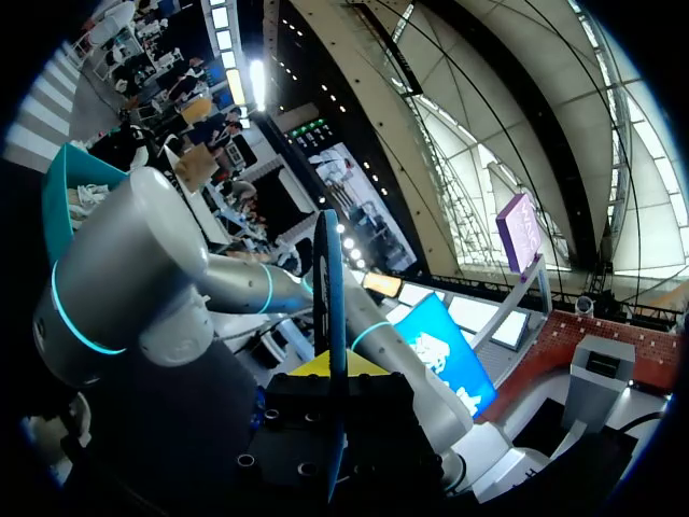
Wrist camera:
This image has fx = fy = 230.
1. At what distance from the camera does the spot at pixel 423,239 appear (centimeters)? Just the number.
656
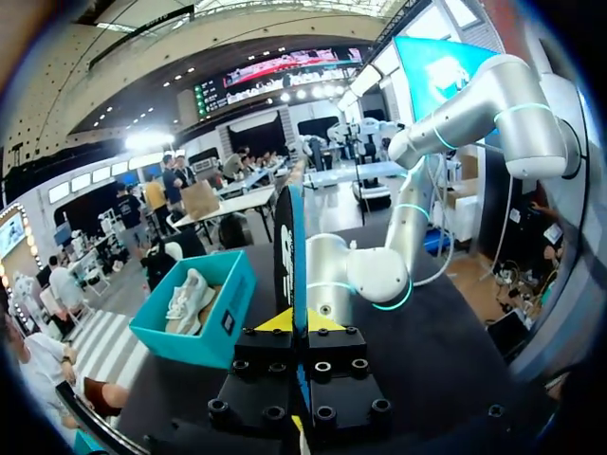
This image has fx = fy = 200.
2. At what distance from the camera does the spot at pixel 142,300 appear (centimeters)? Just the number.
205
